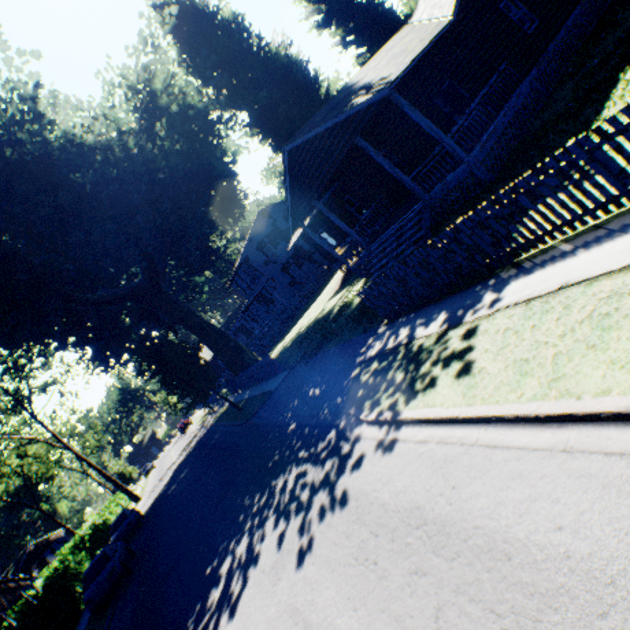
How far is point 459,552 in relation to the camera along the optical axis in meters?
4.58

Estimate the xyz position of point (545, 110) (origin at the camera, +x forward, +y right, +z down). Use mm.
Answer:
(14954, 7876, -7024)

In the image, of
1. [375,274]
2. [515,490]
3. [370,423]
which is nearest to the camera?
[515,490]

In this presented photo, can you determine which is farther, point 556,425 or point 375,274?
point 375,274

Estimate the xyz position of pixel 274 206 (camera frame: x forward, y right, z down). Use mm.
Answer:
(48683, -4599, -12305)

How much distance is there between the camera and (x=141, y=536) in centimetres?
2644

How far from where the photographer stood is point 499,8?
53.6 feet

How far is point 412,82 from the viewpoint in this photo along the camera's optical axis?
18481mm

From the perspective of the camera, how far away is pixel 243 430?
21.7m

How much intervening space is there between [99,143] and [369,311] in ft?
74.9

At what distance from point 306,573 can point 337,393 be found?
18.2 feet

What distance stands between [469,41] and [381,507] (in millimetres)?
16700

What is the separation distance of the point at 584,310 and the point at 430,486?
2886 millimetres

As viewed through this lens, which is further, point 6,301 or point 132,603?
point 6,301

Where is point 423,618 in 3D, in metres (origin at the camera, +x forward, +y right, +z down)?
(4.38, 1.04, 2.91)

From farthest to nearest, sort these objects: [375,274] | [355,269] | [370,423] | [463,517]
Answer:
[355,269] → [375,274] → [370,423] → [463,517]

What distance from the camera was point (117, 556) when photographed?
816 inches

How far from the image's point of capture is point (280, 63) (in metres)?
25.0

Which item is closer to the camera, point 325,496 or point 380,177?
point 325,496

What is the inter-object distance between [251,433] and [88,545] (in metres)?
36.6

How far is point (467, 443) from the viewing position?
5.74m

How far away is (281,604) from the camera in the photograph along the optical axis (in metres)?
6.85

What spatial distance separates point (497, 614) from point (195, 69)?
2660 centimetres
